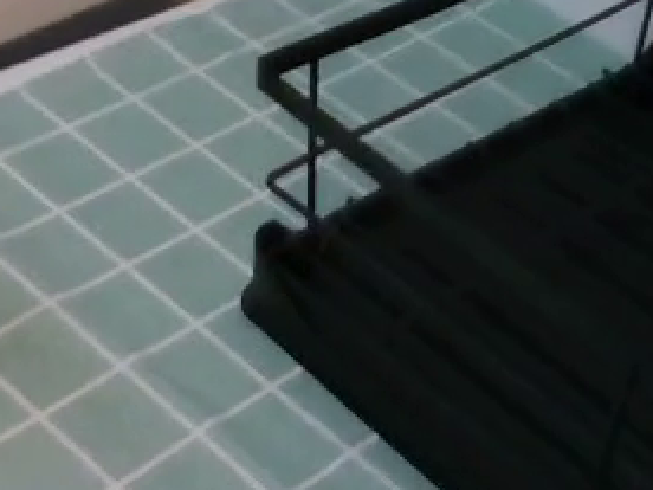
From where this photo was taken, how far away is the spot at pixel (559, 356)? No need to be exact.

56 centimeters

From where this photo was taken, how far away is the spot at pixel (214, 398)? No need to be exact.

57 centimeters

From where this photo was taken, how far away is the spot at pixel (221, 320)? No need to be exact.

60 centimeters

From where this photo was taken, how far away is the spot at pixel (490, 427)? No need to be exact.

54 centimeters

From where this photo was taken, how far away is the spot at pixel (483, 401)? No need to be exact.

55 centimeters

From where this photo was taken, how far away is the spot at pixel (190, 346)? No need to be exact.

59 centimeters

